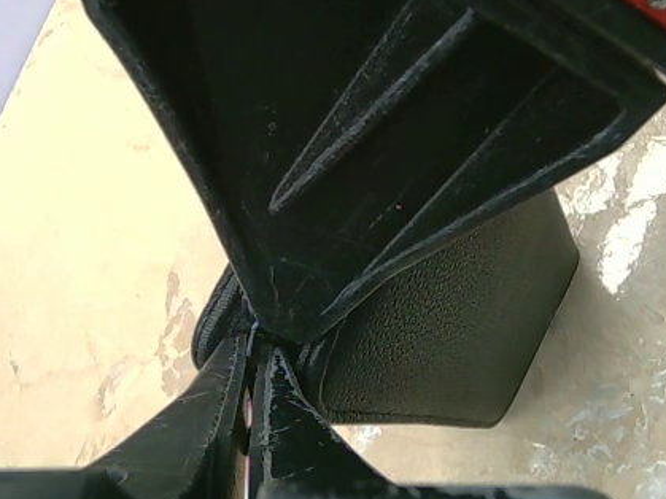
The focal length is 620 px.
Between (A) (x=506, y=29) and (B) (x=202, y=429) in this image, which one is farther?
(B) (x=202, y=429)

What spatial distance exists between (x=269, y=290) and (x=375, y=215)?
0.03 meters

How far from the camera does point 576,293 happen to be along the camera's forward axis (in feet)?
1.04

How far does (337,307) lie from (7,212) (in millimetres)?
587

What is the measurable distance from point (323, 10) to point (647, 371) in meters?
0.27

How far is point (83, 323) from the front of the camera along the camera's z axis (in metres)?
0.49

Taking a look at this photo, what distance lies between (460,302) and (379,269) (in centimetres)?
10.0

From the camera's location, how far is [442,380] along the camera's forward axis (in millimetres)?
218

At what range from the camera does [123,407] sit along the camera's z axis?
445 mm

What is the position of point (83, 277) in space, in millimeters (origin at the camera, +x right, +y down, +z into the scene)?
(-212, 24, 511)

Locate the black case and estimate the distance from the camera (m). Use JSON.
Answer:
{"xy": [453, 331], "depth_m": 0.209}

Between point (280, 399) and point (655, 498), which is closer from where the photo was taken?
point (280, 399)

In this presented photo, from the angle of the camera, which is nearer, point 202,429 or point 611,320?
point 202,429

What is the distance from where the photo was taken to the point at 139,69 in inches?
2.98

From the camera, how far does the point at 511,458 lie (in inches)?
12.13

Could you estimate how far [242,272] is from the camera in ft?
0.37

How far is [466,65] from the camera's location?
0.08m

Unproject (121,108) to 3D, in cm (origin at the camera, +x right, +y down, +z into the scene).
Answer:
(-19.4, -12.9, 55.5)
